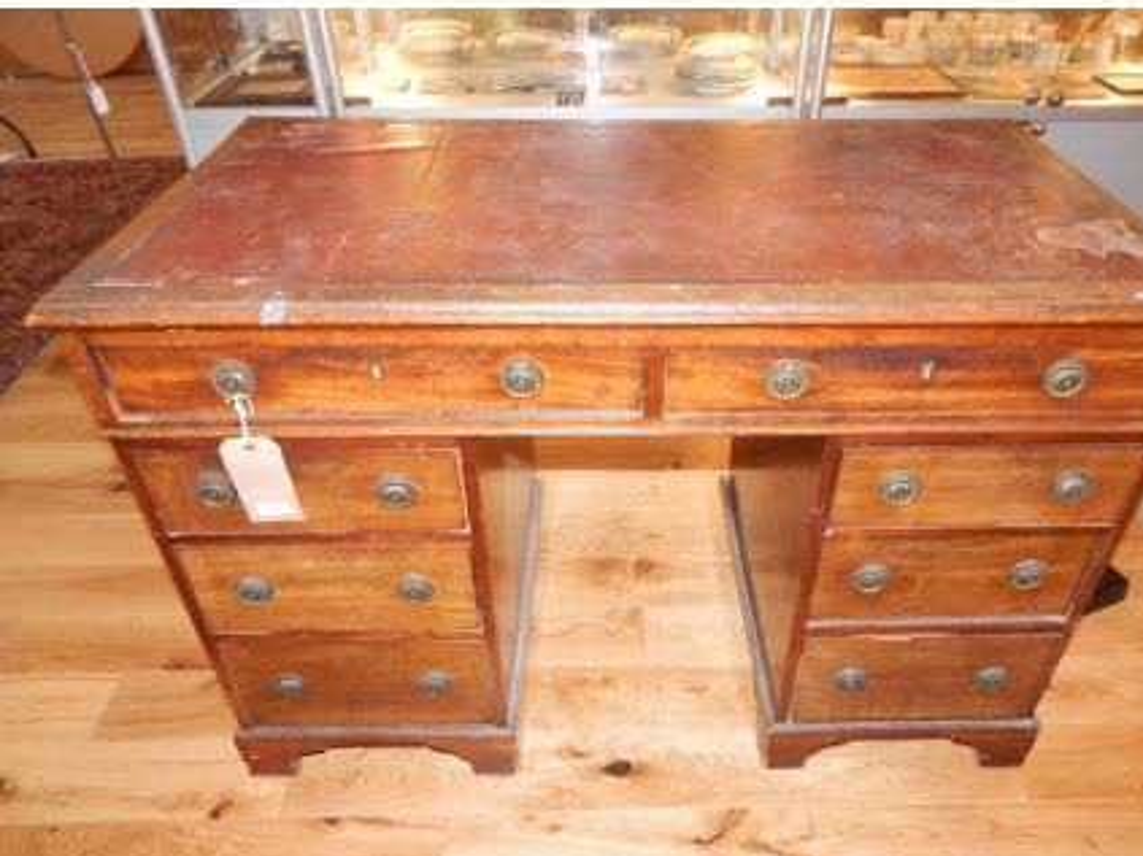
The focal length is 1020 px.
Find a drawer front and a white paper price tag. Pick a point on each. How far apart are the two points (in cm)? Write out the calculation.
Drawer front: pixel (368, 382), depth ≈ 100.5 cm
White paper price tag: pixel (260, 479), depth ≈ 104.9 cm
Difference in the image plane ≈ 15.6 cm
Depth difference = 104.9 − 100.5 = 4.4 cm
Total distance = √(difference in the image plane² + depth difference²) = √(15.6² + 4.4²) = 16.2 cm
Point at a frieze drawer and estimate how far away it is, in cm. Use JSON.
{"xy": [928, 379], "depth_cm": 101.5}
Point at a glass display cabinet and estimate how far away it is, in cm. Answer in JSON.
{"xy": [568, 60], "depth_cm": 202.7}
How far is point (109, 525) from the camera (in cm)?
182.3
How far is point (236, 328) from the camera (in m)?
0.951
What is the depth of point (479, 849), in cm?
131.3
